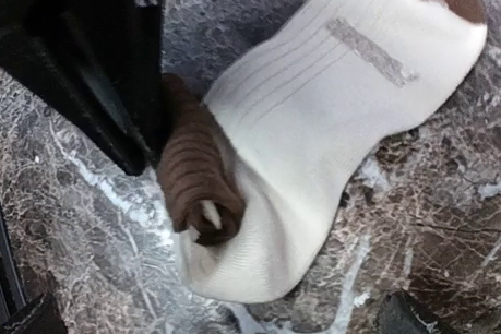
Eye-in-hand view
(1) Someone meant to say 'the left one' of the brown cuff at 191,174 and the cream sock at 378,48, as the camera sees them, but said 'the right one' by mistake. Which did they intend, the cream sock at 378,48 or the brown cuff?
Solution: the brown cuff
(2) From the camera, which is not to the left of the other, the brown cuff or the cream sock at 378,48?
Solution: the cream sock
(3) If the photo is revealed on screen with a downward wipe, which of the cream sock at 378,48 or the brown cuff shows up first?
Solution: the cream sock
